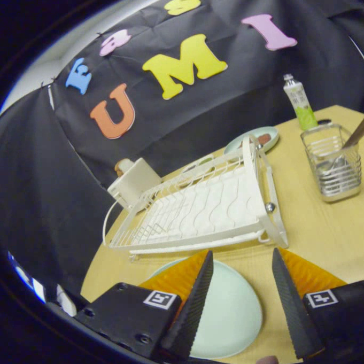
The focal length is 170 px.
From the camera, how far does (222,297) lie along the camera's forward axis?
0.565ft

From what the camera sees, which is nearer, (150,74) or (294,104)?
(294,104)

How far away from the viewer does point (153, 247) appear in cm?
28.7

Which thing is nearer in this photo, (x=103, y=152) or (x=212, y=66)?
(x=212, y=66)

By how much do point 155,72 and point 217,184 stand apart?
74.7cm

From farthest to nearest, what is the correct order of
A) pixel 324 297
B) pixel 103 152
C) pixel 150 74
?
pixel 103 152 → pixel 150 74 → pixel 324 297

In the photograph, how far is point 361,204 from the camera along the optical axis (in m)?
0.138

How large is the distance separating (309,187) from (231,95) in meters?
0.635

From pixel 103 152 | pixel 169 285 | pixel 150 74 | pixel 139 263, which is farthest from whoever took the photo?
pixel 103 152

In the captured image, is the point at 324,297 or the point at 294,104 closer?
the point at 324,297

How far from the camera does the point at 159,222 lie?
1.603 ft

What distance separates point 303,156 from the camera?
0.331 m

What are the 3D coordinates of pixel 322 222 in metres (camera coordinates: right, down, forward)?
(0.185, 0.067, 0.170)

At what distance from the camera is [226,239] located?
205 millimetres

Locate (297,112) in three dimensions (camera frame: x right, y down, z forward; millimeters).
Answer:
(324, -250, 391)

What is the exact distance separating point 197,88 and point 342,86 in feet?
2.369

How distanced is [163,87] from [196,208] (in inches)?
27.90

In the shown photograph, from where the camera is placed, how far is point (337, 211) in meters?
0.163

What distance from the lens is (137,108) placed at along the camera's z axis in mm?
832

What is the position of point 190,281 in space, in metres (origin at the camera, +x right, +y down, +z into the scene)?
(-0.001, 0.073, 0.096)

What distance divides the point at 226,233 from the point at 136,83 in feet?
3.070

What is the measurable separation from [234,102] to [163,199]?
0.568m

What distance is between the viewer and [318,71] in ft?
1.439
